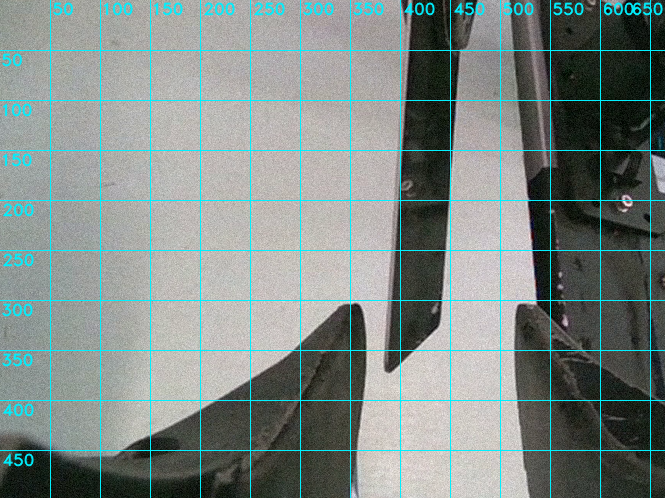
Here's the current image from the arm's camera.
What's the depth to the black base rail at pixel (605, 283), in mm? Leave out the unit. 353
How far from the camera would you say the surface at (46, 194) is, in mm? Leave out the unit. 281
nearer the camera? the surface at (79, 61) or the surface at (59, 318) surface at (59, 318)
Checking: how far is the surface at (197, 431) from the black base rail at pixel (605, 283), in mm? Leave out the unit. 319
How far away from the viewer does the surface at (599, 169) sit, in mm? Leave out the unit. 378
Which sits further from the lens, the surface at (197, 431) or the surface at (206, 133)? surface at (206, 133)
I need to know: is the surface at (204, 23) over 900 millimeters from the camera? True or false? false
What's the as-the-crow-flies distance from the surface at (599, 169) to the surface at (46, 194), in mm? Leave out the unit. 289
